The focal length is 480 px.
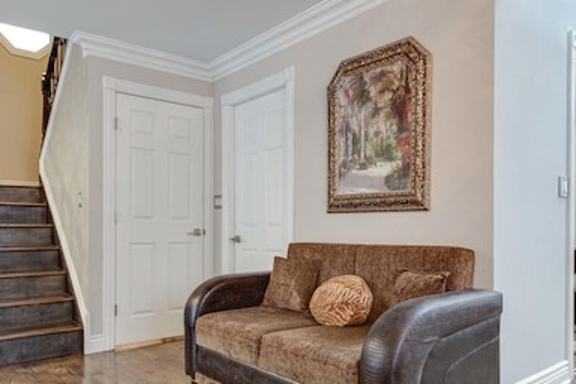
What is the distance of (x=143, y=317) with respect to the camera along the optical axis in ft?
13.4

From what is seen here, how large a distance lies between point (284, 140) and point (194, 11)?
1092 mm

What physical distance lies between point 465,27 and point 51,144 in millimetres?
4247

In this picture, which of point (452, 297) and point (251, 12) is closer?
point (452, 297)

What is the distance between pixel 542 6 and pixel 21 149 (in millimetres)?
5613

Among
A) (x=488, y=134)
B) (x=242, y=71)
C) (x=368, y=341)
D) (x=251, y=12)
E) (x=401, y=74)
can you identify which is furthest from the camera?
(x=242, y=71)

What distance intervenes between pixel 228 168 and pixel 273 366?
2.44 meters

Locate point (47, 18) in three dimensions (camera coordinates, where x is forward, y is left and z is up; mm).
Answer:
(3752, 1712, 1227)

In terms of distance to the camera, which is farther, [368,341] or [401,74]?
[401,74]

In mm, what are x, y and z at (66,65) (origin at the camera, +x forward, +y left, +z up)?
(4569, 1938, 1102)

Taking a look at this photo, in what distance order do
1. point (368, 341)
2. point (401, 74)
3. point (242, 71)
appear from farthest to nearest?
point (242, 71), point (401, 74), point (368, 341)

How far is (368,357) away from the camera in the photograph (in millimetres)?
1749

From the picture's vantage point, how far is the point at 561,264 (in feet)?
8.90

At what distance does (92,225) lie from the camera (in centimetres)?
392

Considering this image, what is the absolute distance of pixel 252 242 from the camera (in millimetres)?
4178

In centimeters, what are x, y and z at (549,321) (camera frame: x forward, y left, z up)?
(259, -151, -75)

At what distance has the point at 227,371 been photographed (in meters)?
2.55

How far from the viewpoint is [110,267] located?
3.95 metres

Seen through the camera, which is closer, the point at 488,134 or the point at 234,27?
the point at 488,134

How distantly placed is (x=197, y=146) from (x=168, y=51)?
821 millimetres

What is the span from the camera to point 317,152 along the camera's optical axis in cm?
344

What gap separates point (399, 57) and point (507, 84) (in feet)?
2.17

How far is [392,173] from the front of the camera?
9.34ft
